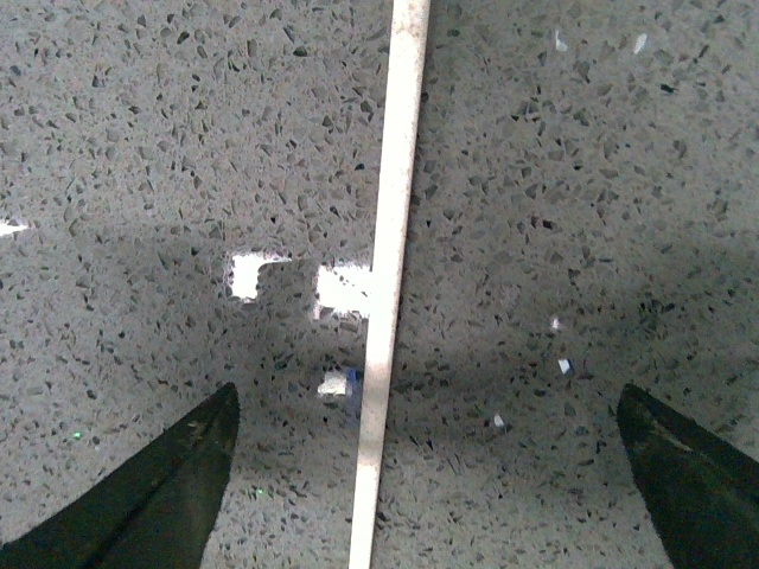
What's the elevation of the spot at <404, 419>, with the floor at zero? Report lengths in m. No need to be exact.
Around 0.00 m
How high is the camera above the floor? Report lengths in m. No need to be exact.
Around 0.11 m
